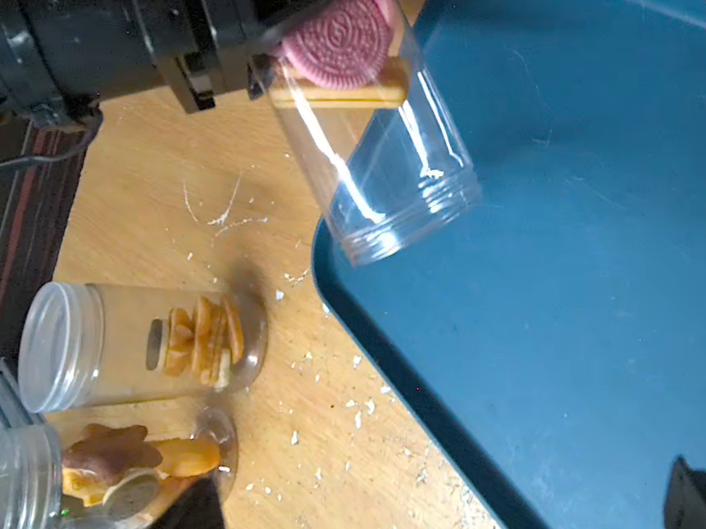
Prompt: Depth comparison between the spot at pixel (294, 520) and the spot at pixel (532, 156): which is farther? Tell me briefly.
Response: I think the spot at pixel (294, 520).

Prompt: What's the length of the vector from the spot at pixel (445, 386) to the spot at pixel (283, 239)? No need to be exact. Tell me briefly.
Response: That's roughly 17 cm.

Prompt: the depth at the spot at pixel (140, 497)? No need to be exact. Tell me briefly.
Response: Depth: 37 cm.

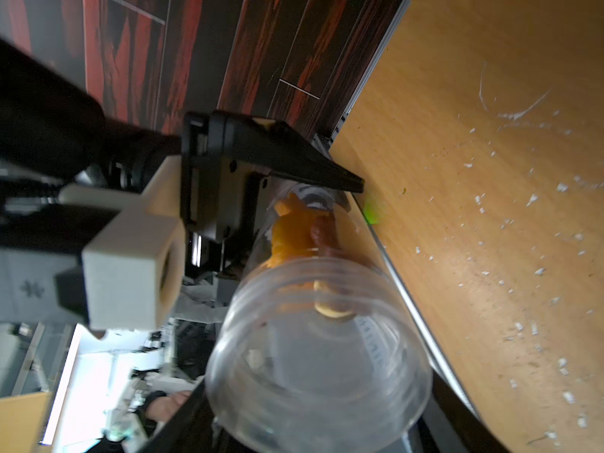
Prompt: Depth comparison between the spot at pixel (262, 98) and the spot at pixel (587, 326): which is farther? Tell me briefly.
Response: I think the spot at pixel (262, 98).

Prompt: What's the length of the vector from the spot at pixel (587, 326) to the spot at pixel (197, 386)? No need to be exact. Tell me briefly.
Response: That's roughly 34 cm.

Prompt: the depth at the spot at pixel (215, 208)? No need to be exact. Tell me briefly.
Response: Depth: 15 cm.

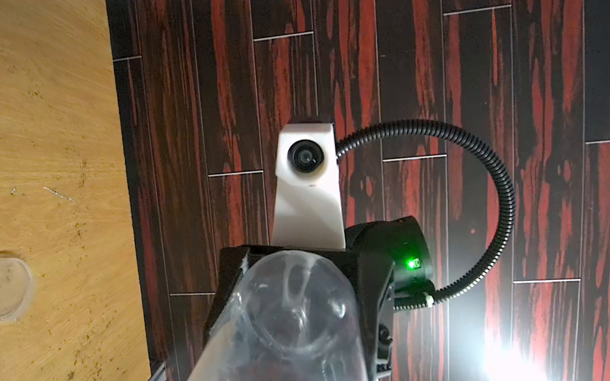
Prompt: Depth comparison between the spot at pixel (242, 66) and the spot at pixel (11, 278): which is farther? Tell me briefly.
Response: I think the spot at pixel (242, 66).

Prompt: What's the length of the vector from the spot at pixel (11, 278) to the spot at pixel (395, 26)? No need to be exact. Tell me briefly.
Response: That's roughly 67 cm.

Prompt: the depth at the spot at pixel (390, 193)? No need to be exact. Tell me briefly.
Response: Depth: 64 cm.

